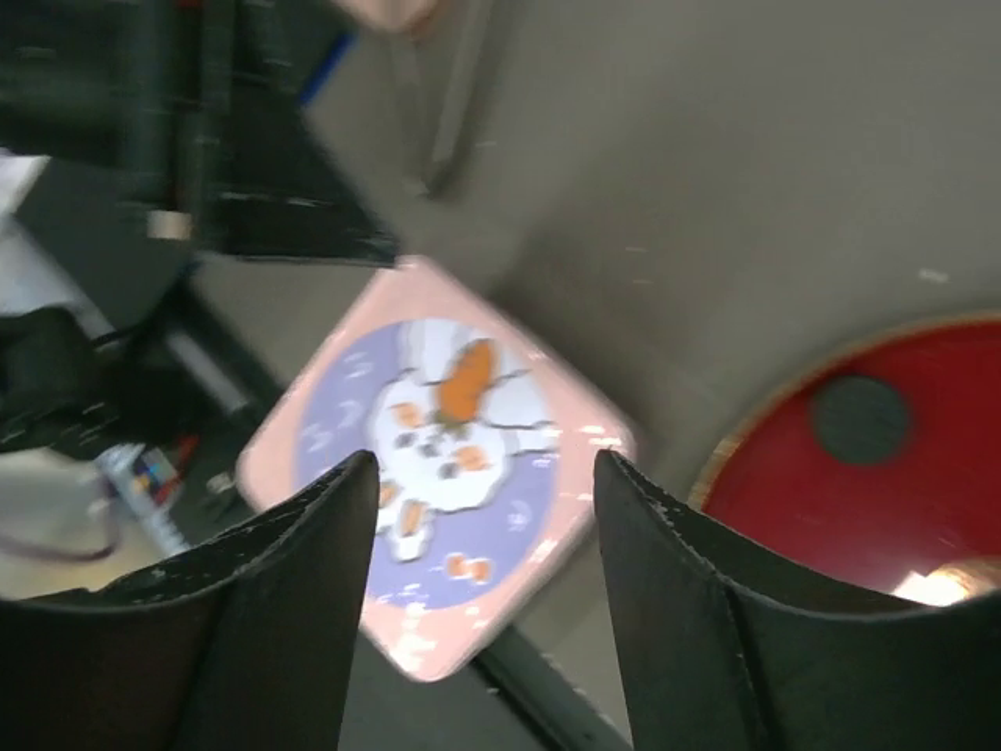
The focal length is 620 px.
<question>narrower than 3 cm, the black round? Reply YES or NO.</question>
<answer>NO</answer>
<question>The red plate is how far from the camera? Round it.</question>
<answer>31 cm</answer>
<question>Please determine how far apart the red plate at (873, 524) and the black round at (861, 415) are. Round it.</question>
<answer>6 cm</answer>
